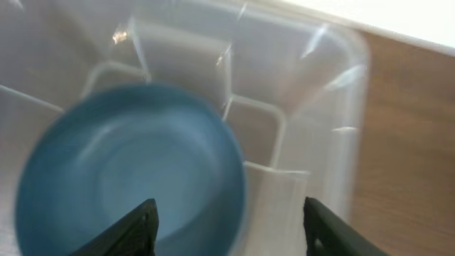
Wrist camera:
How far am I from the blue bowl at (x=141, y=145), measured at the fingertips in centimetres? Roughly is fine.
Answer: 20 centimetres
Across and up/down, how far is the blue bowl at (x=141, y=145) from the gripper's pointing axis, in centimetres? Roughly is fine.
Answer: left: 10 centimetres, down: 6 centimetres
